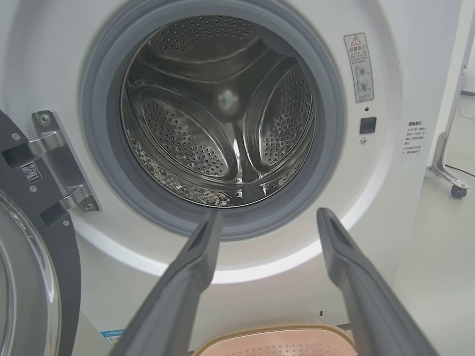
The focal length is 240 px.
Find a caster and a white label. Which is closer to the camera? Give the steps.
Caster: at (457, 192), depth ≈ 96.4 cm
White label: at (354, 40), depth ≈ 27.8 cm
Compare the depths: 27.8 < 96.4
Answer: white label
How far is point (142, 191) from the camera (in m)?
0.342
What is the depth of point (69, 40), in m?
0.242
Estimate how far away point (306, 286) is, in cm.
46.5
